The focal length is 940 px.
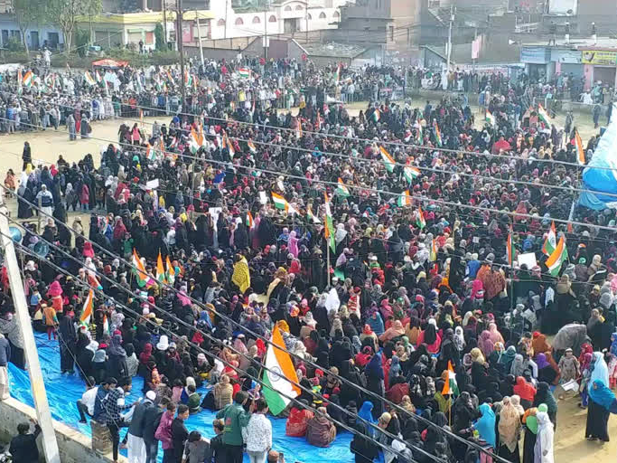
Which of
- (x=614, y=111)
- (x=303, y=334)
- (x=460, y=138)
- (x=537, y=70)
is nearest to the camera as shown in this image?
(x=303, y=334)

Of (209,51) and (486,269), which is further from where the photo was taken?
(209,51)

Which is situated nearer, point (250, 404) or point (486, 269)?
point (250, 404)

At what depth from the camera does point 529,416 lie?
9906mm

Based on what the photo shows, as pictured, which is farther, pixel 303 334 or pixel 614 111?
pixel 614 111

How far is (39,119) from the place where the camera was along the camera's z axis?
29269 mm

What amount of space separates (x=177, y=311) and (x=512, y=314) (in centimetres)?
466

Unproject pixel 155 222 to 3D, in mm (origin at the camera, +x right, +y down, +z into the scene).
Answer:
(-2801, -174, 17225)

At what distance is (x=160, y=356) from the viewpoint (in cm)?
1160

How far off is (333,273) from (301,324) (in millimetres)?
2694

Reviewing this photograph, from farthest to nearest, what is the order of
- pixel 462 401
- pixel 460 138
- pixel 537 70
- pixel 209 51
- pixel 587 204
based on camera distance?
pixel 209 51 → pixel 537 70 → pixel 460 138 → pixel 587 204 → pixel 462 401

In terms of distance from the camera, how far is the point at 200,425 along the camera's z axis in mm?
10918

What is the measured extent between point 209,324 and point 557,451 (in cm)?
472

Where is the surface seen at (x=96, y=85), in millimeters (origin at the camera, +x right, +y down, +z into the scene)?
(-7506, -5158, 33194)

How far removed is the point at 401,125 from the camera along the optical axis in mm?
25868

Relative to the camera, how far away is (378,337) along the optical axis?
1243 centimetres

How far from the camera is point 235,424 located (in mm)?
9365

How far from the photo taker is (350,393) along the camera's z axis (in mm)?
10791

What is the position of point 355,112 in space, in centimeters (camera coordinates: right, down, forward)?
(166, -421, 3329)

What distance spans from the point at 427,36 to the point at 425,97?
1455cm

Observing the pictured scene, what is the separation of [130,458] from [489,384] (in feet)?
13.4

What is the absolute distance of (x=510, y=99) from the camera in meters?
30.2

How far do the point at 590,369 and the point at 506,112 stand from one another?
17.7 metres
